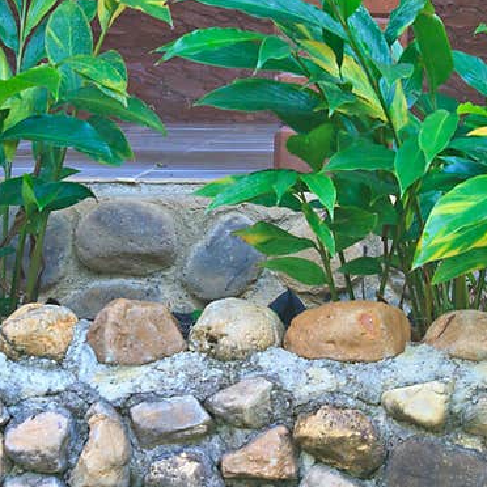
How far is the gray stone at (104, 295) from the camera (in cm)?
292.2
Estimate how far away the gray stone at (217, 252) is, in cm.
290.8
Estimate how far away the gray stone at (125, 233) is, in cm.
289.8
